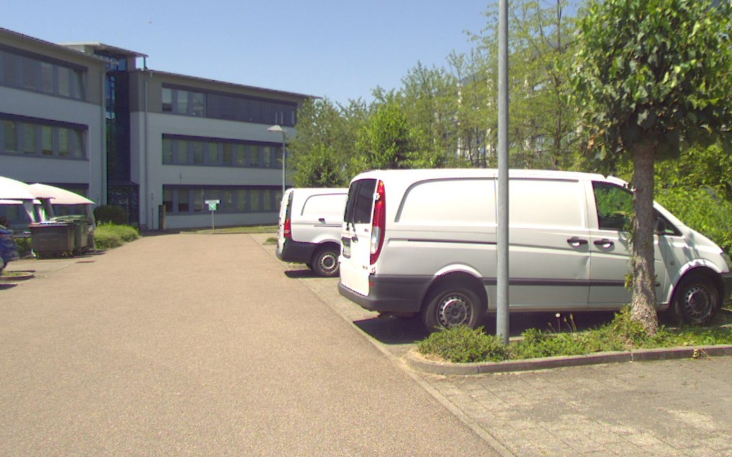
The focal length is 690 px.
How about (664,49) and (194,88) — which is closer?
(664,49)

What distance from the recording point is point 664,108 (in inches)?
249

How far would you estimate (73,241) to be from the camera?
23.2m

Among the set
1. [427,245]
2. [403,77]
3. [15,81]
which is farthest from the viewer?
[403,77]

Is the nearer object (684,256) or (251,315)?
(684,256)

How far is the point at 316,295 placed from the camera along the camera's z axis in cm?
1151

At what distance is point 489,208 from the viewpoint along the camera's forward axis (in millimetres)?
7563

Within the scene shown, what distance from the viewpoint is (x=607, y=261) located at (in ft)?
25.9

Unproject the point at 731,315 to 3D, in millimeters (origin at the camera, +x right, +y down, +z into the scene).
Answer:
(4773, 1111, 8795)

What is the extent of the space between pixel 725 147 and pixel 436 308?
10.8ft

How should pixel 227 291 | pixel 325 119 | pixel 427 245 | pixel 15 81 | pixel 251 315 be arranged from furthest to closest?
pixel 325 119 → pixel 15 81 → pixel 227 291 → pixel 251 315 → pixel 427 245

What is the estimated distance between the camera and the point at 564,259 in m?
7.73

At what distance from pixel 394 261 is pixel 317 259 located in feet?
24.5

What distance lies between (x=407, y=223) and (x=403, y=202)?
0.23 meters

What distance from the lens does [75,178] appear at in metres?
38.6

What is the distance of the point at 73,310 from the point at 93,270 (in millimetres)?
7201

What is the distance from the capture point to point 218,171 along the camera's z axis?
48.2m

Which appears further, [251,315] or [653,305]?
[251,315]

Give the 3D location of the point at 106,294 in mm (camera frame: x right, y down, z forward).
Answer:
(-4419, 1097, 11989)

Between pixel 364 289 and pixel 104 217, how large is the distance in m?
33.4

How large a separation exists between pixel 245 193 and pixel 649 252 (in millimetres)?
45198

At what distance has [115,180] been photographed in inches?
1672

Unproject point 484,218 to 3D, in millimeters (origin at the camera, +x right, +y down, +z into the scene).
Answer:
(1316, -107, 7535)
